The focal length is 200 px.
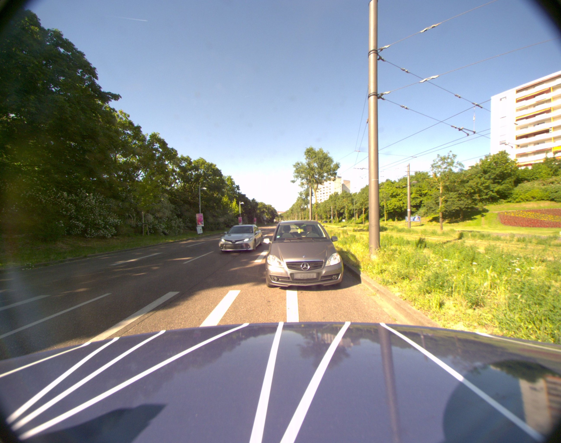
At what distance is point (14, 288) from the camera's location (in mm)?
5815

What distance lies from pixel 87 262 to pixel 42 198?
6924 mm

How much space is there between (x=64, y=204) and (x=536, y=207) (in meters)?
58.5

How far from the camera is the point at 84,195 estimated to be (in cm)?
1602

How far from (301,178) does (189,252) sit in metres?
11.3

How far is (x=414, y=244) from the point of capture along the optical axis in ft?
31.2

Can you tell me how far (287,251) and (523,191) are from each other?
168ft

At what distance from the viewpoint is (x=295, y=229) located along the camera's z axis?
5528 mm

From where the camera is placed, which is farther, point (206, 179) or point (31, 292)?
point (206, 179)

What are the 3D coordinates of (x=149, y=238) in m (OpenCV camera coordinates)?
(-12.24, 1.35, 18.29)

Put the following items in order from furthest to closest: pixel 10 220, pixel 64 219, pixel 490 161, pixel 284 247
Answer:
pixel 490 161 > pixel 64 219 > pixel 10 220 > pixel 284 247

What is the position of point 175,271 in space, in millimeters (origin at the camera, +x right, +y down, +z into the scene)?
(-3821, 1735, 7101)

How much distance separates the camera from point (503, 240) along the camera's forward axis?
12.3m

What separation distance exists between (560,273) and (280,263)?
781cm

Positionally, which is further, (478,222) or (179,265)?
(478,222)

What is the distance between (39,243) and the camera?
11.3 m

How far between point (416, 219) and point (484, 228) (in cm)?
1018

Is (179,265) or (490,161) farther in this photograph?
(490,161)

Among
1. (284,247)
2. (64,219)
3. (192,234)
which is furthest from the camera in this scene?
(192,234)

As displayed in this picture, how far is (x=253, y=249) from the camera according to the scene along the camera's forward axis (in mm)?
10183

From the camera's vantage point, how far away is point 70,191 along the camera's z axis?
41.3 feet

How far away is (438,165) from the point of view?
798 inches

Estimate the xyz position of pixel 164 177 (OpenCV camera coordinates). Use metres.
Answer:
(-14.10, -5.51, 23.74)
